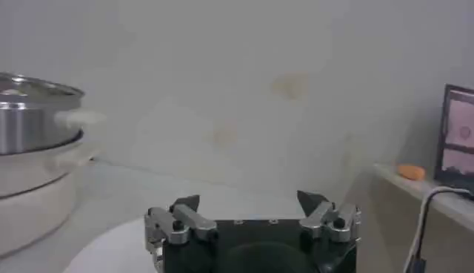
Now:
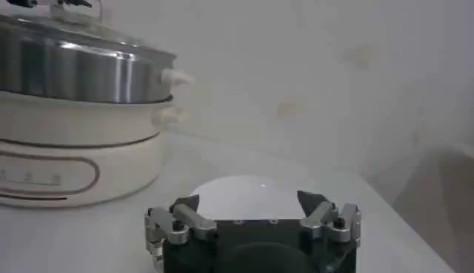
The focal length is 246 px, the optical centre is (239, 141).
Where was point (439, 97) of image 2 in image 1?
[362, 124]
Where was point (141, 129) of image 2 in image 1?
[36, 175]
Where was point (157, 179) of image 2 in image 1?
[69, 222]
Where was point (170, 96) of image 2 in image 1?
[79, 135]
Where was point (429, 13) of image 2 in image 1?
[347, 50]
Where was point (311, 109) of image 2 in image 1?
[247, 137]
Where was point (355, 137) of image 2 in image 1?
[291, 163]
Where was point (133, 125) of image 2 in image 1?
[23, 172]
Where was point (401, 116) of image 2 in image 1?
[330, 142]
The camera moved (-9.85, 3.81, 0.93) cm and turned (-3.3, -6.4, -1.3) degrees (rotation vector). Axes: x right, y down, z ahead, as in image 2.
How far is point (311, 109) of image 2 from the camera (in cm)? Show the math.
In image 1: (247, 137)
Lens distortion: small
Without the rotation = (247, 137) rotated by (3.3, 6.4, 1.3) degrees = (275, 123)
Disparity in x = 275 − 311 = -36 px
Pixels from centre = 275 − 239 = 36 px
Depth = (focal length × move right − pixels from centre × move ahead) ÷ disparity = (246 × (-9.85) − 36 × 0.93) ÷ (-36) = (-2423.1 − 33.48) ÷ (-36) = -2456.58 ÷ (-36) = 68.2 cm
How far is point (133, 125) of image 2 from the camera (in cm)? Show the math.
In image 1: (23, 172)
Lens distortion: small
Without the rotation = (23, 172) rotated by (3.3, 6.4, 1.3) degrees = (68, 152)
Disparity in x = 68 − 133 = -65 px
Pixels from centre = 68 − 239 = -171 px
Depth = (focal length × move right − pixels from centre × move ahead) ÷ disparity = (246 × (-9.85) − (-171) × 0.93) ÷ (-65) = (-2423.1 − (-159.03)) ÷ (-65) = -2264.07 ÷ (-65) = 34.8 cm
